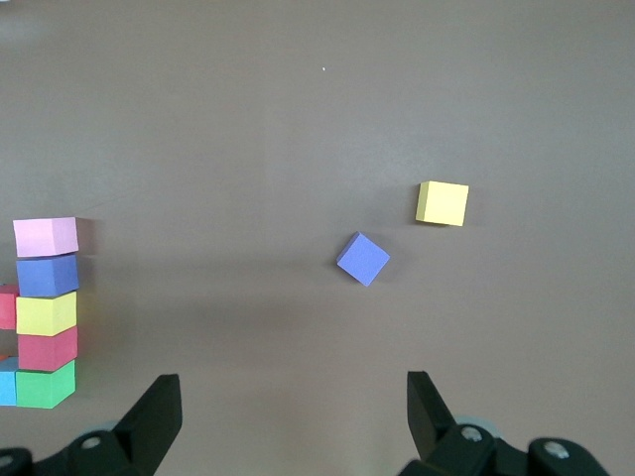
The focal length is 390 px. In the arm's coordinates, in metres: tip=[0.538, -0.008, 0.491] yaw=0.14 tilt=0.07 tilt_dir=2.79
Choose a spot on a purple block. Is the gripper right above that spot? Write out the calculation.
Purple block: pixel (362, 258)
Going straight down, the gripper lands at: (327, 249)
Offset right in the image ~ 0.056 m
Offset up in the image ~ -0.007 m
Image right, in the arm's axes = (cos(yaw), sin(yaw)) = (cos(0.14), sin(0.14)) = (0.990, 0.140)
Image up, in the arm's axes = (-sin(yaw), cos(yaw)) = (-0.140, 0.990)
Move = offset right * image right + offset up * image up = 0.056 * (0.990, 0.140) + (-0.007) * (-0.140, 0.990) = (0.056, 0.001) m
Goal = tip + move = (0.538, -0.008) + (0.056, 0.001) = (0.594, -0.007) m
Length of the move = sqrt(0.056**2 + 0.001**2) = 0.056 m
Lined up (within 0.02 m)? 0.056 >= 0.02, so no
